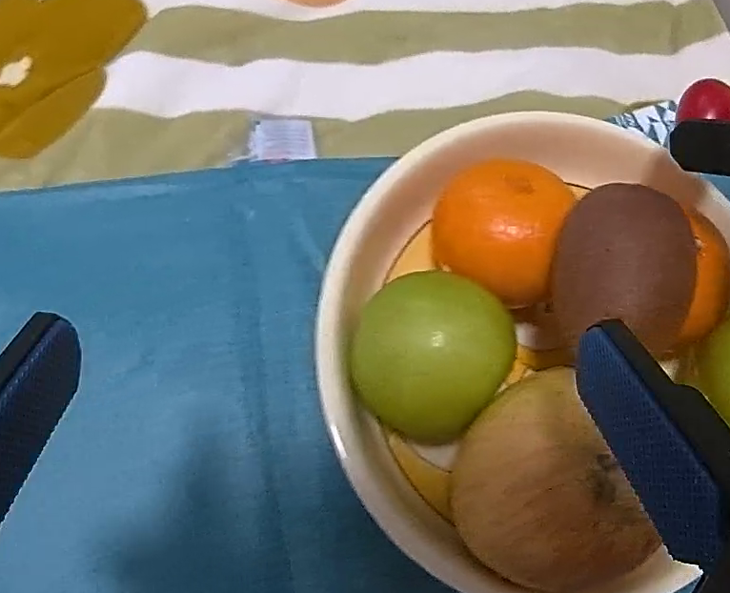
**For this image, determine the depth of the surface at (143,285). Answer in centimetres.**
22.3 cm

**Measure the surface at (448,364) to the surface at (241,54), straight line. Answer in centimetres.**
44.5 cm

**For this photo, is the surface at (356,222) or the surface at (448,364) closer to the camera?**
the surface at (448,364)

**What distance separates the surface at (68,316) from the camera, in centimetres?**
21.4 cm

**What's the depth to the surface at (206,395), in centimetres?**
21.0 cm

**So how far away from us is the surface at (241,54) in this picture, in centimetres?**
51.3 cm

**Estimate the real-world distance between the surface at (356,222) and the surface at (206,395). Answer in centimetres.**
8.4 cm

